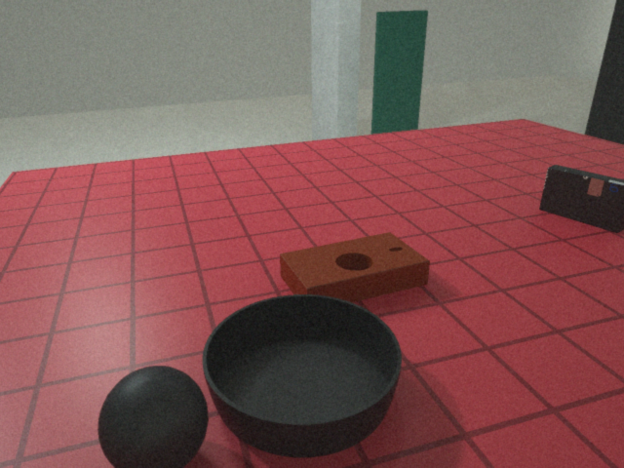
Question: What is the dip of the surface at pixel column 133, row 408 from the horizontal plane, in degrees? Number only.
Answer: 34

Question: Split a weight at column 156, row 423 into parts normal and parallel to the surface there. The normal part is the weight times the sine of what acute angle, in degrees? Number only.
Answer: 40

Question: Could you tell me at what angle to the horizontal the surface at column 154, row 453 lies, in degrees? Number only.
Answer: 77

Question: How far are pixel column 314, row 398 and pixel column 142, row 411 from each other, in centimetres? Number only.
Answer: 7.8

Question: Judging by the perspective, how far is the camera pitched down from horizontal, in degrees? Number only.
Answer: 25

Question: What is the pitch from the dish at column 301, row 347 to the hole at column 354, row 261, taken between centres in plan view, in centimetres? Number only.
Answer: 9.3

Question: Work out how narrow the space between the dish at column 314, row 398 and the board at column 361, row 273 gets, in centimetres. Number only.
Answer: 1.3

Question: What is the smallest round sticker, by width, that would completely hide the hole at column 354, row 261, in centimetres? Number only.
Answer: 2.3

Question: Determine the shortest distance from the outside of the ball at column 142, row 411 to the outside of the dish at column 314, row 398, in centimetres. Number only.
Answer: 0.5

